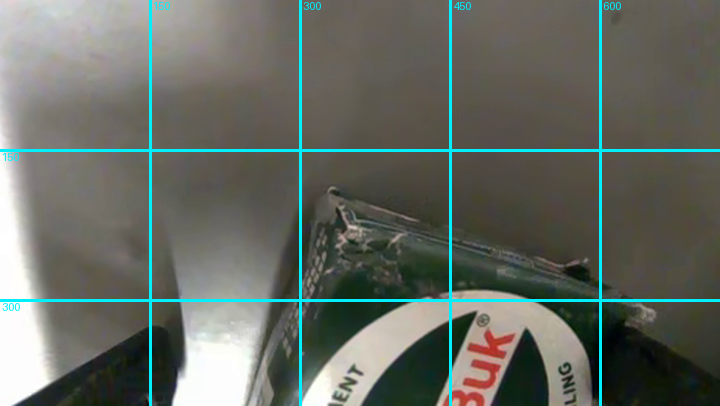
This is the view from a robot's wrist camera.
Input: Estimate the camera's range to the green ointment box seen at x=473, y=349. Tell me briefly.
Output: That's 8.2 centimeters.
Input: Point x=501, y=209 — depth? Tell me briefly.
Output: Its depth is about 10.0 centimeters.
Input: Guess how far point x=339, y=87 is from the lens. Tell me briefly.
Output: I'd say 9.0 centimeters.
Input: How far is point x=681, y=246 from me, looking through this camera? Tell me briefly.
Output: Looks like 10.7 centimeters.
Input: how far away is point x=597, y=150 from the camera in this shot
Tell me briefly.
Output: That's 9.9 centimeters.
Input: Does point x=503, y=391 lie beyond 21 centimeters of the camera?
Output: no
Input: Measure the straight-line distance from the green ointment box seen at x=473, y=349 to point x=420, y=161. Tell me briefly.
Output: 3.5 centimeters
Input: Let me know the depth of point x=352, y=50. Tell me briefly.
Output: About 8.8 centimeters.
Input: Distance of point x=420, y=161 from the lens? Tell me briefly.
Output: About 9.5 centimeters.
